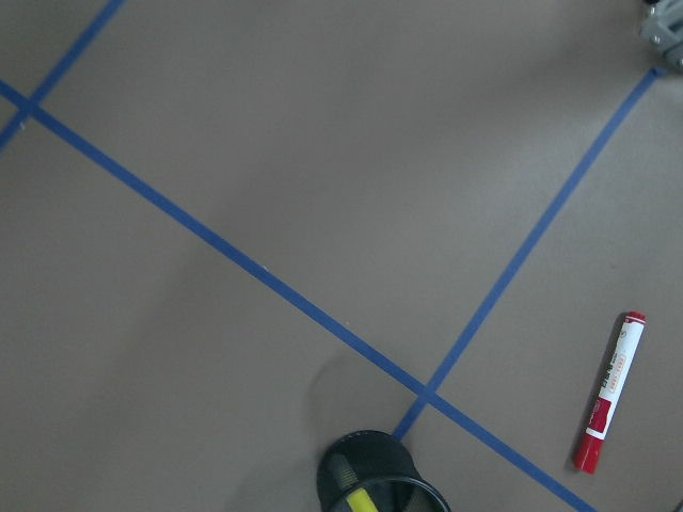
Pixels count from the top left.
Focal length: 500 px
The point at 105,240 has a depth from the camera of fifteen inches.
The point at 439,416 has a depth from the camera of sixteen inches.
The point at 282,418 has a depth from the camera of sixteen inches.
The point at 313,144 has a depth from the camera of sixteen inches.
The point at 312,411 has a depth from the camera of sixteen inches.
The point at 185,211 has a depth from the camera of sixteen inches.
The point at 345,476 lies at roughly fourteen inches from the camera.
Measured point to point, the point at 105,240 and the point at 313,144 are seven inches apart.
